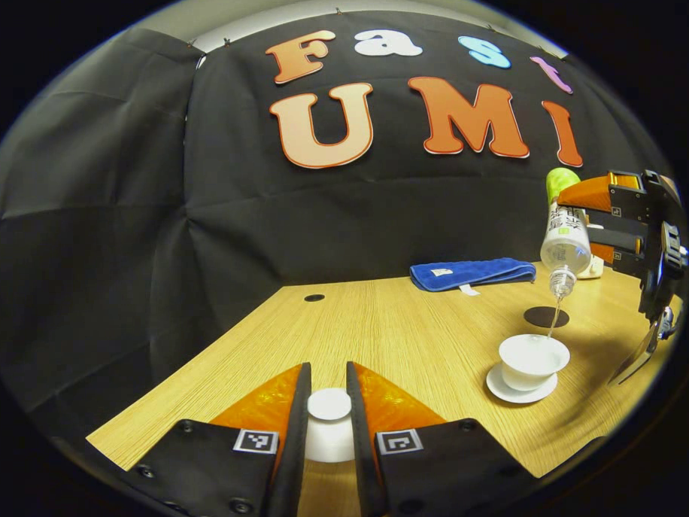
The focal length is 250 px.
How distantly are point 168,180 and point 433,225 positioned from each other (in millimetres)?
787

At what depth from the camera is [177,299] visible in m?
0.543

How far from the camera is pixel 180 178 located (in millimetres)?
577

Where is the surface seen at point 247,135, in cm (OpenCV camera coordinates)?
(-28.7, -43.2, 60.1)

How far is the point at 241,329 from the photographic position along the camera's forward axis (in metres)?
0.447

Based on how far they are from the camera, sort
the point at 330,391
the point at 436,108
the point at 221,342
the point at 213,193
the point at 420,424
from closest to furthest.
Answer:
the point at 420,424 → the point at 330,391 → the point at 221,342 → the point at 436,108 → the point at 213,193

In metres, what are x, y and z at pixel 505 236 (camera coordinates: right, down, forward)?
(0.498, -0.080, 0.619)

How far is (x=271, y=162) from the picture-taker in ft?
2.078

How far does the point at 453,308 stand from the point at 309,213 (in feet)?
1.588

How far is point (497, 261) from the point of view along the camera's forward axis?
60.1cm

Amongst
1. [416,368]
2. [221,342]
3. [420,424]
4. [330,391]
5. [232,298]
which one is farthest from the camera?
[232,298]

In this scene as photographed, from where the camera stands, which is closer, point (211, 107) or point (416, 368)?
point (416, 368)

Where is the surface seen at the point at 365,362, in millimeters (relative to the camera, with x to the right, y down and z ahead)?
(33, 166, 310)

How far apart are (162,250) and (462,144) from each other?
35.15 inches

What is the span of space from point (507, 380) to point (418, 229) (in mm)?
548

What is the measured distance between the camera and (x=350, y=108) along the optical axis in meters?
0.580

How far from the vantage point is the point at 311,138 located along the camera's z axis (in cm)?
61.6

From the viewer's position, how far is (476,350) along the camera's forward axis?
0.292m

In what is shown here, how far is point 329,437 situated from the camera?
0.076 metres

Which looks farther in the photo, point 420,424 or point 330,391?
point 330,391

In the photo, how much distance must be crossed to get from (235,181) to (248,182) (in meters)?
0.045

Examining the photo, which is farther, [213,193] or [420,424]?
[213,193]

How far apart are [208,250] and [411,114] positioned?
2.575 feet
